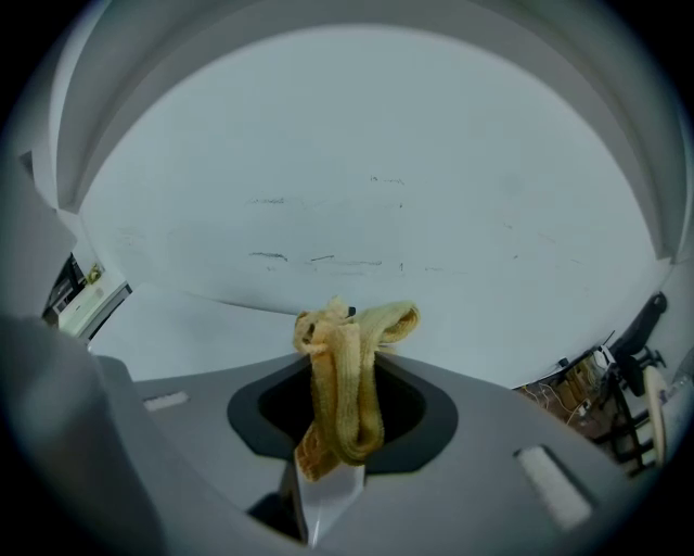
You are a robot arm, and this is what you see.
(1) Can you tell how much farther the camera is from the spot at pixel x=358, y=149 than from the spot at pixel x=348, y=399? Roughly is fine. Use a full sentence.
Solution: The depth of the spot at pixel x=358, y=149 minus the depth of the spot at pixel x=348, y=399 comes out to 9 cm.
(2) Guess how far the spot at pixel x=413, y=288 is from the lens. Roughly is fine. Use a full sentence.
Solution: The distance from the camera to the spot at pixel x=413, y=288 comes out to 28 cm.
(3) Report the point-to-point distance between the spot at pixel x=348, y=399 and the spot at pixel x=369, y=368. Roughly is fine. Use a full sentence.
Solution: The actual distance between the spot at pixel x=348, y=399 and the spot at pixel x=369, y=368 is close to 2 cm.
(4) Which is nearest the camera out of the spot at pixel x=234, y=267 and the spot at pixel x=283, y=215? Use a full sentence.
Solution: Between the spot at pixel x=234, y=267 and the spot at pixel x=283, y=215, the one more in the foreground is the spot at pixel x=283, y=215.
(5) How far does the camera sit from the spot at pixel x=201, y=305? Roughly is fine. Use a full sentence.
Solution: The spot at pixel x=201, y=305 appears at a camera distance of 39 cm.
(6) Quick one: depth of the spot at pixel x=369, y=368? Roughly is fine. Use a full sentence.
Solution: From the viewpoint of this photo, the spot at pixel x=369, y=368 is 9 cm away.
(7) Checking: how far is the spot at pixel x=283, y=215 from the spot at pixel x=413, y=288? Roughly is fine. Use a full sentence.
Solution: The spot at pixel x=413, y=288 lies at a distance from the spot at pixel x=283, y=215 of about 25 cm.
